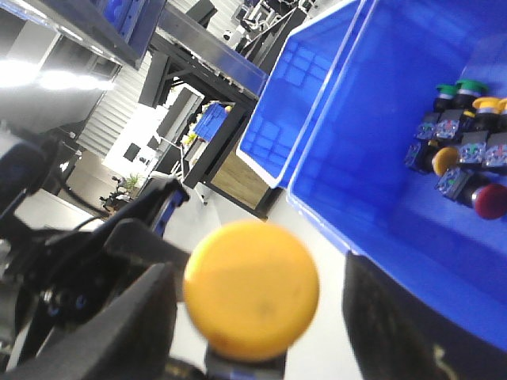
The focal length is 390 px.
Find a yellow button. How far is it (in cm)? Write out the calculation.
Location: (252, 280)
Edges: (203, 241), (298, 336)
Size in the image = sqrt((298 - 203)^2 + (336 - 241)^2) = 134 px
Physical size ≈ 3.7 cm
Depth = focal length * physical size / size in the image = 390 * 3.7 / 134 = 10.8 cm
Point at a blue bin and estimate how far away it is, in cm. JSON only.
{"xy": [381, 210], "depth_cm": 55.7}
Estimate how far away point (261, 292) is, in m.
0.104
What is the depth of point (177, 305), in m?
0.128
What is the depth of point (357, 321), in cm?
10.8
